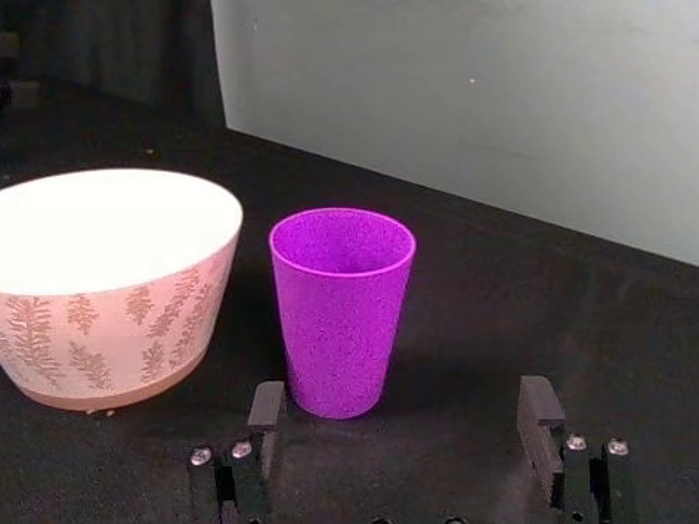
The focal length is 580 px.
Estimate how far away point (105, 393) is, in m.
0.25
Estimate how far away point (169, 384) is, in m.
0.27
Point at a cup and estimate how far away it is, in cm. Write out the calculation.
Position in the image: (342, 260)
Edge pixels: (342, 208), (342, 418)
Apparent size = 418 - 208 = 210 px
Physical size ≈ 9.6 cm
Depth = focal length · physical size / apparent size = 580 · 9.6 / 210 = 26.5 cm
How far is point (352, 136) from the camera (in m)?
0.94
